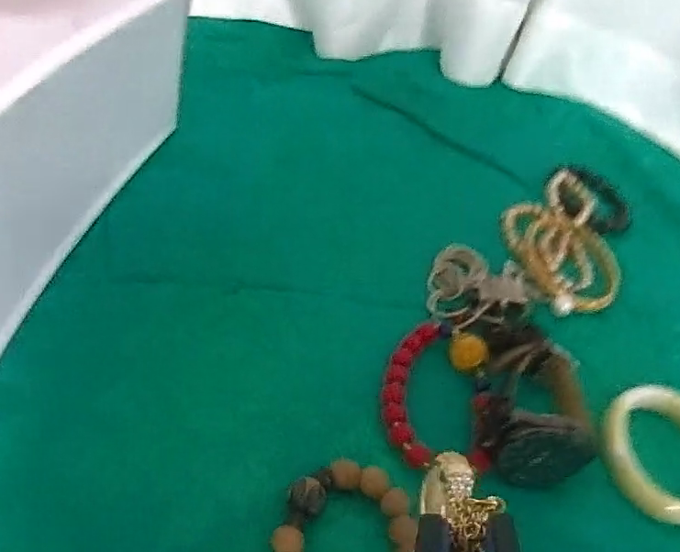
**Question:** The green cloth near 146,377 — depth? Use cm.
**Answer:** 22.3

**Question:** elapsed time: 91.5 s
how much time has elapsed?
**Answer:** 91.5 s

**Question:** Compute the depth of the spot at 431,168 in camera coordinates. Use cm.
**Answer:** 37.6

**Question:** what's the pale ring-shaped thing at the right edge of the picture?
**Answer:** a bangle

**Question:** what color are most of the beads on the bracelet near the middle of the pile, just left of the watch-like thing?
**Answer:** red

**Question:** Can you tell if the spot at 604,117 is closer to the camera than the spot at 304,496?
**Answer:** no

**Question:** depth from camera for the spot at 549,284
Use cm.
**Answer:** 30.5

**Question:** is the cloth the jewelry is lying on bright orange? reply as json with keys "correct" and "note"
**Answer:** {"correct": false, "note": "the cloth is green, not orange"}

